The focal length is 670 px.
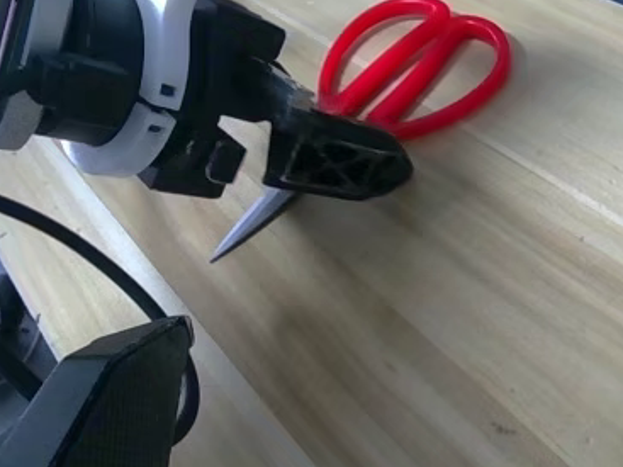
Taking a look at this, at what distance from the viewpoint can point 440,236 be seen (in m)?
0.256

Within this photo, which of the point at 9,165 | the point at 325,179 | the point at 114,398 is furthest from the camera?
the point at 9,165

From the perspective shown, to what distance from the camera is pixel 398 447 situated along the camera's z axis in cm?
21.3

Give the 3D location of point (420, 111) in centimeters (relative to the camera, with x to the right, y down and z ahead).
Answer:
(4.9, -5.4, 30.0)

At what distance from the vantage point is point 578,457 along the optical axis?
0.634 ft

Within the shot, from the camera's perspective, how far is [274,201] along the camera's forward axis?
29.1 cm

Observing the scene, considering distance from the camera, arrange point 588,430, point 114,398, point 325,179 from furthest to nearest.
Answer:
point 325,179
point 588,430
point 114,398

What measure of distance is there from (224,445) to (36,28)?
0.145m

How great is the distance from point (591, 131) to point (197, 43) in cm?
15.5

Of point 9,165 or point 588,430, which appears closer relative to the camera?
point 588,430

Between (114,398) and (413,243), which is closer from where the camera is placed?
(114,398)

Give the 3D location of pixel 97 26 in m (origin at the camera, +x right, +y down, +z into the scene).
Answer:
(-0.064, -0.062, 0.211)

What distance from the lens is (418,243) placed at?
0.257m

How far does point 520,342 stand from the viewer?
0.220 metres

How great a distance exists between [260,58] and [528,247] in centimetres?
11.9

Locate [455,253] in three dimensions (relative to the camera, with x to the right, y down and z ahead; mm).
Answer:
(54, 8, 249)

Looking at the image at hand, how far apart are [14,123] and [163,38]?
52mm

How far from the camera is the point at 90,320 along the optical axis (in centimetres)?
30.0

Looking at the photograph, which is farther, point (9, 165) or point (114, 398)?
point (9, 165)

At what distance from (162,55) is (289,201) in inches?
3.67

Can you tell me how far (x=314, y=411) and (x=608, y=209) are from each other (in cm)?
13.0

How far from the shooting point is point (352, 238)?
10.59 inches

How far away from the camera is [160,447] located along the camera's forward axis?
9.0cm
